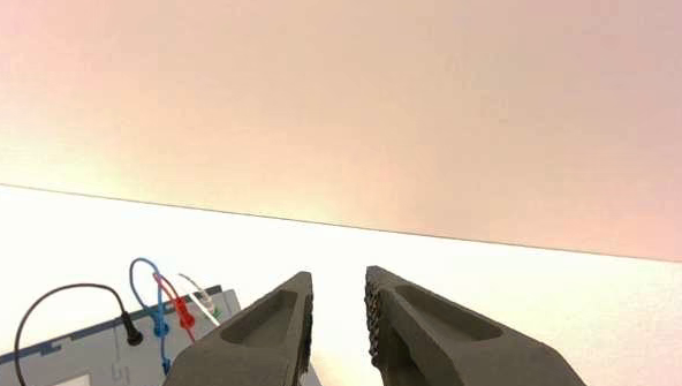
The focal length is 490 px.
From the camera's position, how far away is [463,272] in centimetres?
58.1

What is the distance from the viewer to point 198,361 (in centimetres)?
7.8

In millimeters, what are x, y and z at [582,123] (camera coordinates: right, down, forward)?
(240, -69, 502)

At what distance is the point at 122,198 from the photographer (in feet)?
2.280

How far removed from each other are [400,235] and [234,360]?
22.08 inches

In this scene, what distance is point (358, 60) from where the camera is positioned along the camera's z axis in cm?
50.2

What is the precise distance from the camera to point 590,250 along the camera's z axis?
600 mm

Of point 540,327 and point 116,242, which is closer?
point 540,327

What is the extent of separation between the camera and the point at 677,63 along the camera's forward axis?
45.1 centimetres

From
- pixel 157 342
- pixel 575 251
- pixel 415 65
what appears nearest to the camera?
pixel 157 342

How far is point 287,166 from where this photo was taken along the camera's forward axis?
0.603m

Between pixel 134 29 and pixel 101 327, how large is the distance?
31.7 centimetres

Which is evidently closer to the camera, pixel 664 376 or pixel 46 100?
pixel 664 376

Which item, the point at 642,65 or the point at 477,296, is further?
the point at 477,296

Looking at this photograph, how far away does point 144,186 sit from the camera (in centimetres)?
67.1

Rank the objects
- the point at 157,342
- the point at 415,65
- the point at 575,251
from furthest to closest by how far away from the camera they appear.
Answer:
the point at 575,251 → the point at 415,65 → the point at 157,342

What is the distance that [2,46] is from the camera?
22.35 inches

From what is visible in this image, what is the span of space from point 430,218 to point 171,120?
13.44 inches

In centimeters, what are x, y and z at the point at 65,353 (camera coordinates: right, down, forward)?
(-23.4, 13.6, 40.0)

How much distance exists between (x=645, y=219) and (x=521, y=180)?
14.4 centimetres

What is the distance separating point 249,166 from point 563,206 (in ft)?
1.226

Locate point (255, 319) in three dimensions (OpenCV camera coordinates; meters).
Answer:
(-0.017, 0.025, 0.096)

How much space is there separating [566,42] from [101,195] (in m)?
0.622
